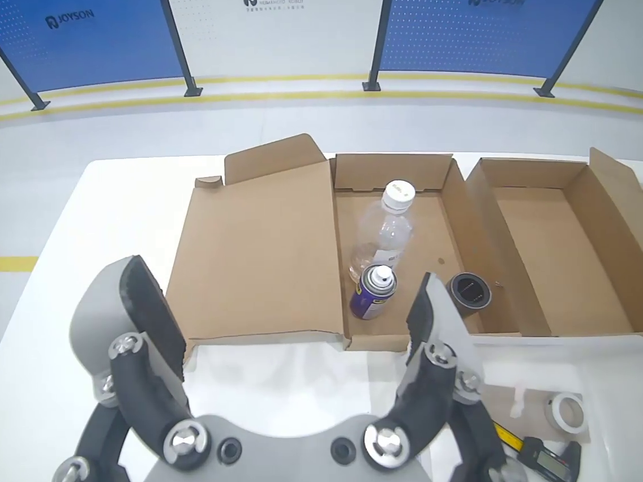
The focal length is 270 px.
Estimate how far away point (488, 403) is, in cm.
33.2
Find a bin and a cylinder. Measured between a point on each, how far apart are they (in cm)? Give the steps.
Bin: pixel (552, 356), depth ≈ 35.5 cm
Cylinder: pixel (470, 291), depth ≈ 34.9 cm
Gap in the image plane ≈ 16.3 cm
Depth gap = 35.5 − 34.9 = 0.6 cm
Straight-line distance = √(gap in the image plane² + depth gap²) = √(16.3² + 0.6²) = 16.3 cm
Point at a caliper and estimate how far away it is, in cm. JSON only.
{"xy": [543, 453], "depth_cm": 28.7}
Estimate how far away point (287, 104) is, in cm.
208.0
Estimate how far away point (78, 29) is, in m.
1.848
